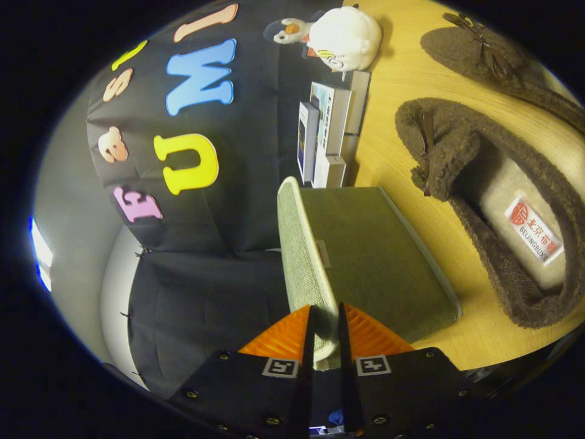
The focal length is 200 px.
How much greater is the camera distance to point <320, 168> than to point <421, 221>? Approx. 23.7 cm.
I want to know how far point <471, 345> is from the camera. Approx. 11.6 cm.
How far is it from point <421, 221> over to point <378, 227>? Approx. 6.3 cm.
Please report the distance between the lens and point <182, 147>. Approx. 74.7 cm.
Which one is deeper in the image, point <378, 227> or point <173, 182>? Point <173, 182>.
